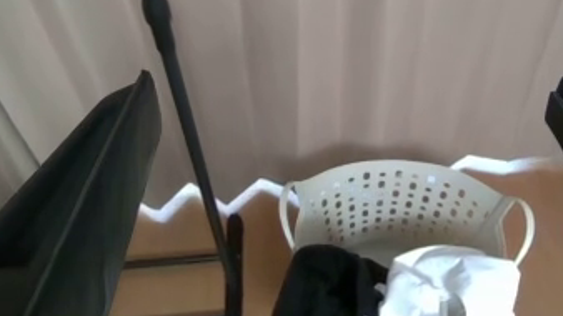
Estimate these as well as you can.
Input: depth of the point at 85,29
Measure in m.
Output: 1.03 metres
Input: Which one's further back, the point at 555,200 or the point at 274,55?
Output: the point at 555,200
Input: Estimate how far from the lens the point at 190,271 is. Measure in m.
Output: 1.40 metres
Input: Find the distance between the point at 533,246 and the camera. Measure in m.
Output: 1.39 metres
Input: Does the camera see the point at 104,2 at a greater distance than the point at 45,145?
Output: no
